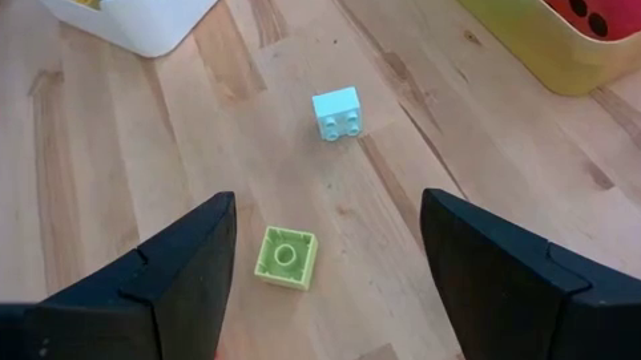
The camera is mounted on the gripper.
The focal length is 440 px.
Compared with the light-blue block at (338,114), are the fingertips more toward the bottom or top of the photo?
bottom
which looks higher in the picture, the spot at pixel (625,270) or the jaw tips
the jaw tips
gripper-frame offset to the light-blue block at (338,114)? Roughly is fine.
19 mm to the right, 36 mm down, 201 mm forward
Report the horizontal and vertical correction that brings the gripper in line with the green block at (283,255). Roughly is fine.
19 mm to the left, 109 mm down
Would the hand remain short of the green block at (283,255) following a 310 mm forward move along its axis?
no
